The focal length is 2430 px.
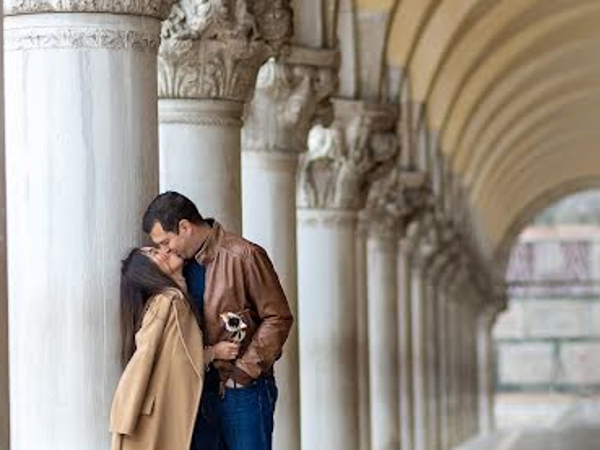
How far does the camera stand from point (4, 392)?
7.44 m

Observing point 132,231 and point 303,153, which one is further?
point 303,153

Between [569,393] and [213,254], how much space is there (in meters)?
63.8

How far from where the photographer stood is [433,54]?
100 feet

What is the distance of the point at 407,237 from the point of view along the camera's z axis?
3326 centimetres

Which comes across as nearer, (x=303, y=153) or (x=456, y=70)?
(x=303, y=153)

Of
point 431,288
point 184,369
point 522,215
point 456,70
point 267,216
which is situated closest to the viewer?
point 184,369

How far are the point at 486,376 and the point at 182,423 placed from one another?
5455 centimetres

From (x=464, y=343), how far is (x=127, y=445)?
141 ft

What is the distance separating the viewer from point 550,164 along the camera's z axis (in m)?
58.2

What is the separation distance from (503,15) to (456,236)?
9453mm

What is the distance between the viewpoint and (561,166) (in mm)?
59060

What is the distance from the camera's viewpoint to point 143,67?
35.9 ft

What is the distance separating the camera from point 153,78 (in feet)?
36.4

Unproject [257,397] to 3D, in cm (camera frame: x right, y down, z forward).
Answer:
(-18, 72, 1017)

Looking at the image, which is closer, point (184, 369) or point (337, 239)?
point (184, 369)

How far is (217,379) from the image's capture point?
33.4ft

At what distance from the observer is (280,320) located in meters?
10.1

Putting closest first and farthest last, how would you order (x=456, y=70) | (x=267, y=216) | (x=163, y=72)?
(x=163, y=72) → (x=267, y=216) → (x=456, y=70)

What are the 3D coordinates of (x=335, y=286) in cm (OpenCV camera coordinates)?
(32, 55, 2153)

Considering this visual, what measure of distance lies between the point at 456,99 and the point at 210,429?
87.5 ft

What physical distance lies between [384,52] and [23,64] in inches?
493

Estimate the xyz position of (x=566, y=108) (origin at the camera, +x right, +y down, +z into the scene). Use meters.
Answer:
(5.33, -2.34, 48.49)
